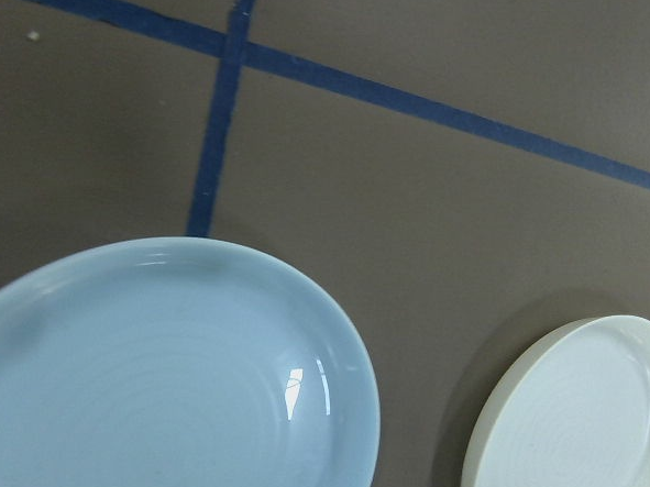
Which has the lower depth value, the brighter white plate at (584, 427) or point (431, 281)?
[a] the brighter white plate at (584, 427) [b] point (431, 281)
[b] point (431, 281)
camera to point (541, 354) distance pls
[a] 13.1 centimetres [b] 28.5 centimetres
[b] 28.5 centimetres
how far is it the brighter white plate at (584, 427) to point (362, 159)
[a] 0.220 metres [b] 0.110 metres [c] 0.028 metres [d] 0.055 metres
[a] 0.220 metres
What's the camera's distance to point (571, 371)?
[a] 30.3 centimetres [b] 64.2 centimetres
[a] 30.3 centimetres
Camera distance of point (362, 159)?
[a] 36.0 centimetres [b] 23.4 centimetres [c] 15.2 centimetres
[b] 23.4 centimetres
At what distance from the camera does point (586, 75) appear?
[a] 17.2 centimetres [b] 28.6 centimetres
[b] 28.6 centimetres
